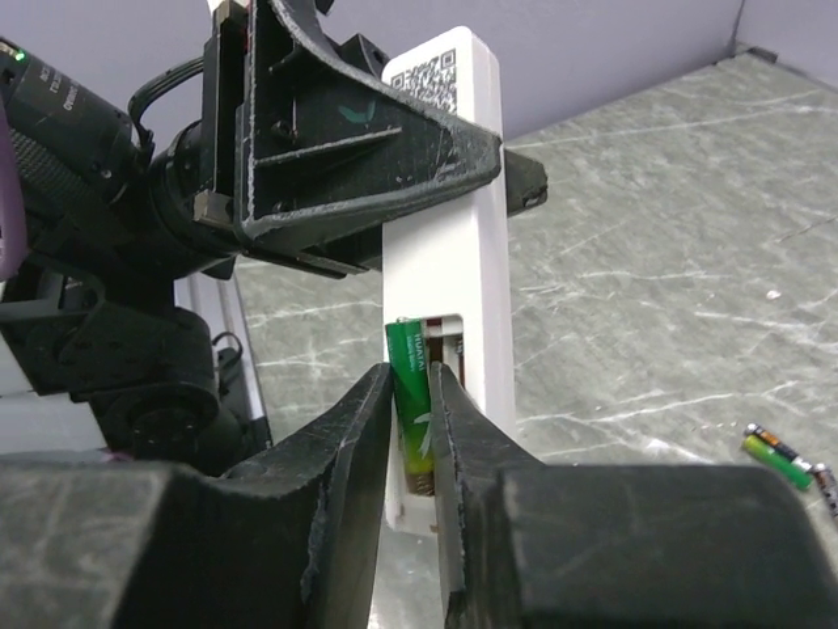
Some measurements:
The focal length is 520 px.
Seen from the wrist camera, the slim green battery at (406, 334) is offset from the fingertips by 0.1 cm to the left.
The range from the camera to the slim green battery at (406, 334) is 14.2 cm.
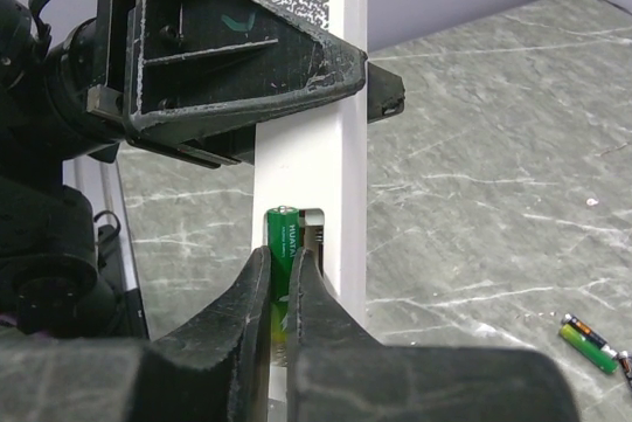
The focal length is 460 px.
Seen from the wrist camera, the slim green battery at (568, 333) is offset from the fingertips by 21.5 cm to the right.
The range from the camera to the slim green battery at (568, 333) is 35.8 cm.
